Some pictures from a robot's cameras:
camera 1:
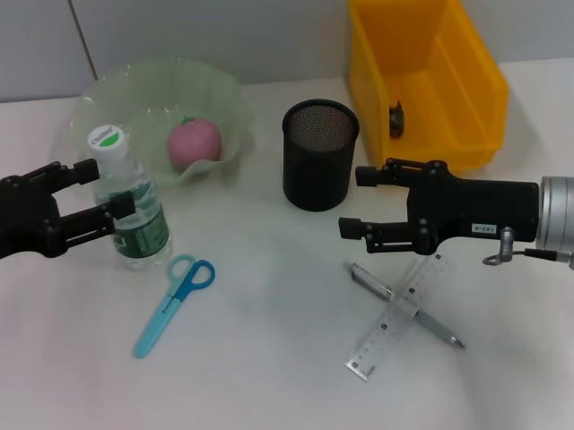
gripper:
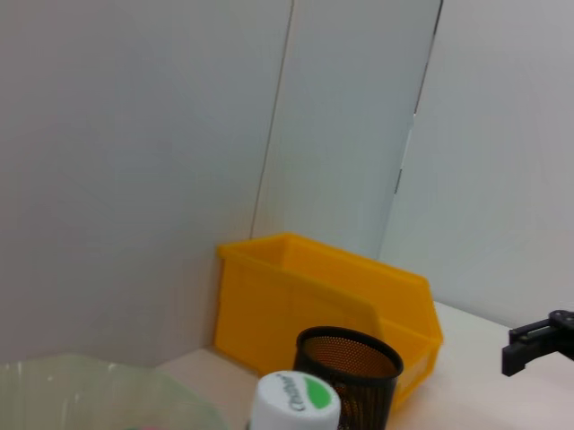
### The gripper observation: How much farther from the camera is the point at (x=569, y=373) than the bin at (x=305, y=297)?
19.9 cm

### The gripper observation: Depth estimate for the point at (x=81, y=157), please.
41.4 cm

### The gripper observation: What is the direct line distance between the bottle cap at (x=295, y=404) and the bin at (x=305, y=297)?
33.1 cm

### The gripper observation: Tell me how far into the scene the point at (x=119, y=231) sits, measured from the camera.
46.2 cm

